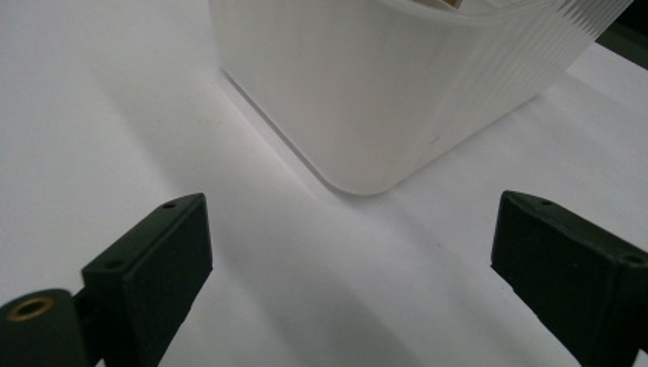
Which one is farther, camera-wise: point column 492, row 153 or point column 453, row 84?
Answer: point column 492, row 153
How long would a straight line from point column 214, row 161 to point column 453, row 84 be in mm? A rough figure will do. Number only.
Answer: 111
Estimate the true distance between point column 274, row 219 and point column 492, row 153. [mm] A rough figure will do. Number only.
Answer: 147
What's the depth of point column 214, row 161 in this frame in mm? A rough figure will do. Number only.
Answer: 161
